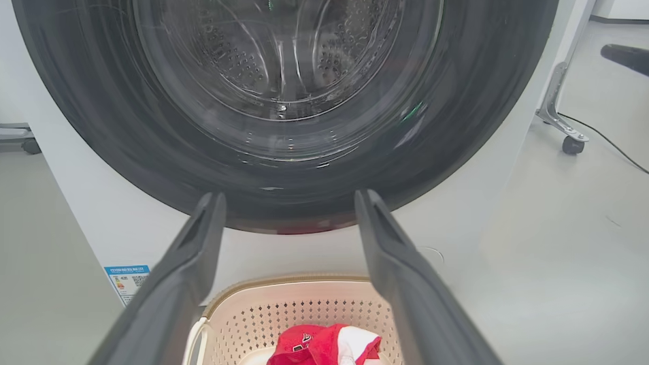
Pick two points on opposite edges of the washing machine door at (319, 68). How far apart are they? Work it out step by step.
Real size ≈ 44.8 cm
Endpoints: (35, 68), (533, 68)
Size in pixels = 533 - 35 = 498 px
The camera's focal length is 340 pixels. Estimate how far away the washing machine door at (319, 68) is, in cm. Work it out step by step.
Depth = focal length × real size / size in pixels = 340 × 44.8 / 498 = 30.6 cm
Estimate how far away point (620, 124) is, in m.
1.085
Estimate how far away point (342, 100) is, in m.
0.391
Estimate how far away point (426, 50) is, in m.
0.339
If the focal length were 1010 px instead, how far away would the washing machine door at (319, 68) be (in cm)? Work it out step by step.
Depth = focal length × real size / size in pixels = 1010 × 44.8 / 498 = 90.9 cm
